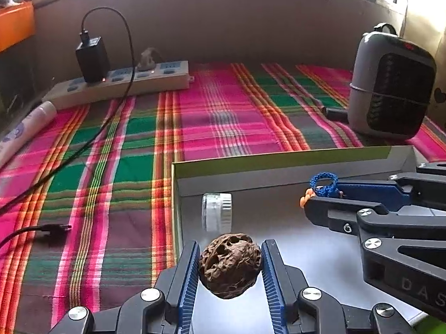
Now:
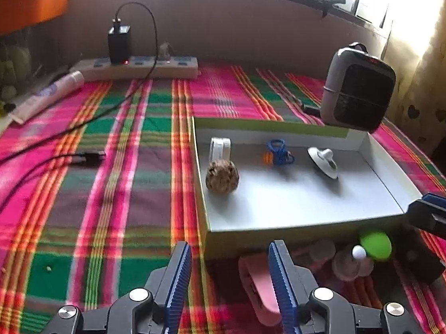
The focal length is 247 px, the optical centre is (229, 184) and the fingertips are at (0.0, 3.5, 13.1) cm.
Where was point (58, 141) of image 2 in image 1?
[23, 204]
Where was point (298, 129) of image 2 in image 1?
[328, 158]
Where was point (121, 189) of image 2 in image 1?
[88, 283]
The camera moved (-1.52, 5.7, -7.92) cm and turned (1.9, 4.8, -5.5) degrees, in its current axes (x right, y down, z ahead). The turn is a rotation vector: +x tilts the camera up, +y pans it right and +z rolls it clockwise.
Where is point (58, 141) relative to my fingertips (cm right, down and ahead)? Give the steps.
In image 1: (23, 204)
Lens distortion: too large to triangulate
Depth: about 23.9 cm
Right of the camera: about -20.4 cm
Down from the camera: about -5.2 cm
Offset = (right, down, depth) - fingertips = (-20.4, -5.2, 23.9) - (0.0, 3.5, 13.1) = (-20.4, -8.7, 10.8) cm
If I closed now, would that point be between the fingertips? no
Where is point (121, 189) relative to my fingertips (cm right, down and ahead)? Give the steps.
In image 1: (88, 283)
Lens distortion: too large to triangulate
Depth: about 20.5 cm
Right of the camera: about -9.7 cm
Down from the camera: about 0.4 cm
Offset = (right, down, depth) - fingertips = (-9.7, 0.4, 20.5) - (0.0, 3.5, 13.1) = (-9.7, -3.1, 7.4) cm
If I closed now, would that point be between the fingertips? no
